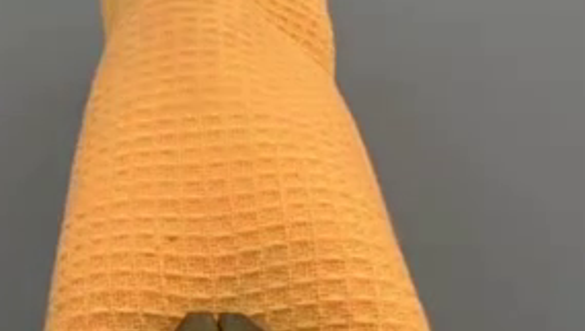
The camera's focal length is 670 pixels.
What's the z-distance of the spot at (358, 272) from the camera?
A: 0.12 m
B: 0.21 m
A: 0.12 m

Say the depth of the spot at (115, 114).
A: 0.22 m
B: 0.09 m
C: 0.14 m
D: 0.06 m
C: 0.14 m

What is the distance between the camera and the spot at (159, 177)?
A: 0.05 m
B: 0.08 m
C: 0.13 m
C: 0.13 m

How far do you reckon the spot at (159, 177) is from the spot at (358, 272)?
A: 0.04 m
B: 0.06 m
A: 0.04 m

